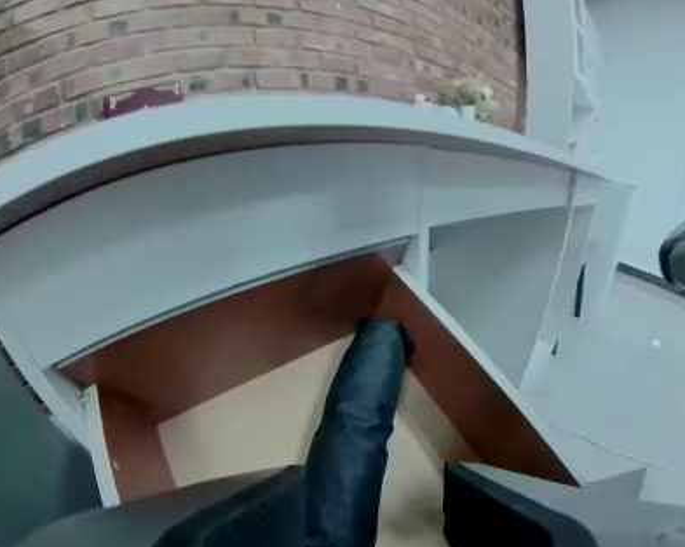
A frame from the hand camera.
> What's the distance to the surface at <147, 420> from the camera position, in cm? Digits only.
18.7
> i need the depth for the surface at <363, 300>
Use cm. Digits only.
26.7
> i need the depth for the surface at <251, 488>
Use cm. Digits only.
6.1
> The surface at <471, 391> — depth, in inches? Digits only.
7.8
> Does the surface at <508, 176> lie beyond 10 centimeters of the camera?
Yes
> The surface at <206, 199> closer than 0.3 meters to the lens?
Yes
